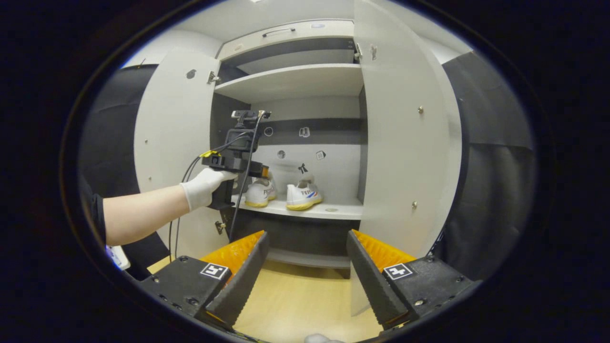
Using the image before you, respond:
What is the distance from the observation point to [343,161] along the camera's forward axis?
0.613 metres

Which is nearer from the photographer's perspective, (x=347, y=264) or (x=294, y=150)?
(x=347, y=264)

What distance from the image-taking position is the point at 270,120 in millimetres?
638

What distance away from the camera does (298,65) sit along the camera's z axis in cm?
51.2

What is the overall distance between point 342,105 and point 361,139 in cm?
18.4

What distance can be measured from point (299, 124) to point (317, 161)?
193 millimetres

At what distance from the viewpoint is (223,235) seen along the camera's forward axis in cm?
46.4

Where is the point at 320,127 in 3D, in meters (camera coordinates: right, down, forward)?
(0.059, -0.224, 0.601)

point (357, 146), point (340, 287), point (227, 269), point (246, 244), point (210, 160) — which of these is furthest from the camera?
point (357, 146)

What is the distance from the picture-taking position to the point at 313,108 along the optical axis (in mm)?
589

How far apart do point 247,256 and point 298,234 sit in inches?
20.94

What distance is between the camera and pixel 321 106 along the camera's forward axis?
0.580 meters

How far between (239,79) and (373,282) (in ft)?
1.902

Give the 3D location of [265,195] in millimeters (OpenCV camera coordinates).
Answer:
(-123, 67, 438)

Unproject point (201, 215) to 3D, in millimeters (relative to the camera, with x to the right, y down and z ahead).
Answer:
(-327, 140, 376)

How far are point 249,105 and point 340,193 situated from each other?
2.087 ft

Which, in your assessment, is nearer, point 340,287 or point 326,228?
point 340,287

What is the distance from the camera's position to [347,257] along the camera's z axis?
1.419 ft

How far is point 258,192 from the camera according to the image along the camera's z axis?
42.4 cm

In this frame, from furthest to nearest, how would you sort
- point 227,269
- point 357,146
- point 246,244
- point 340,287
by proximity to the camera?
point 357,146
point 340,287
point 246,244
point 227,269

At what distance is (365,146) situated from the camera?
0.493m

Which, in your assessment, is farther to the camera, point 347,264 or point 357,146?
point 357,146

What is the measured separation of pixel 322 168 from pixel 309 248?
367 millimetres
